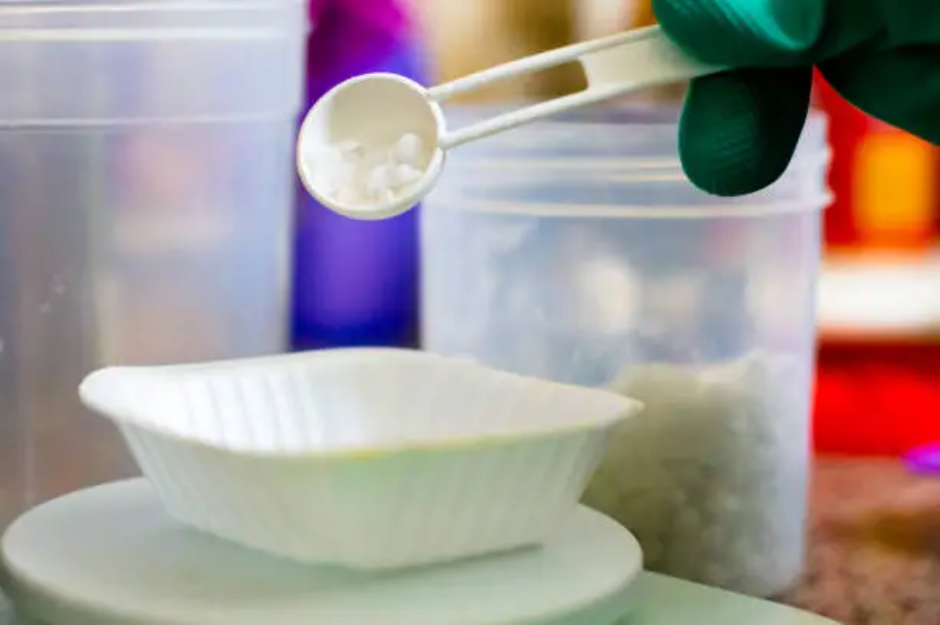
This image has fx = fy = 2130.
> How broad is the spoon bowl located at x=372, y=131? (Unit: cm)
2.8 centimeters
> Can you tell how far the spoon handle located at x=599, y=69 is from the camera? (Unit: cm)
40.7 centimeters
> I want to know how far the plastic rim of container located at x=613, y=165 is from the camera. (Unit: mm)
494 millimeters
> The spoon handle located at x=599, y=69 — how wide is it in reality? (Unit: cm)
1.1 centimeters
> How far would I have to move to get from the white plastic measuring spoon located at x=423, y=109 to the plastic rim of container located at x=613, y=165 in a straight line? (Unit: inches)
3.5 inches
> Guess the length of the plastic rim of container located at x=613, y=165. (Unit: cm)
8.7 centimeters
